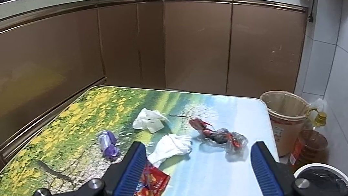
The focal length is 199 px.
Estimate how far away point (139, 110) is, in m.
0.518
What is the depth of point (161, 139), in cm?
38.8
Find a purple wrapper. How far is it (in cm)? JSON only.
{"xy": [107, 145], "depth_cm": 35.5}
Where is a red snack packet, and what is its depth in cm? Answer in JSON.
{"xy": [151, 185], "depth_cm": 28.8}
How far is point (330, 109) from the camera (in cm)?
85.8
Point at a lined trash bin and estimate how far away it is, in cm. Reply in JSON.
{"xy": [283, 122], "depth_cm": 84.4}
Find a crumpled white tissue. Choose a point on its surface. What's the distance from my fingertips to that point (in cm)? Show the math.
Where the fingertips would meet: at (198, 143), depth ≈ 13.1 cm
Crumpled white tissue: at (149, 119), depth ≈ 43.4 cm
Forward = object depth - fingertip depth = 43.4 - 13.1 = 30.3 cm
Right of the fingertips ≈ -11.0 cm
Down from the fingertips ≈ 2.7 cm
Distance = sqrt(forward^2 + right^2 + down^2) = sqrt(30.3^2 + (-11.0)^2 + 2.7^2) = 32.3 cm
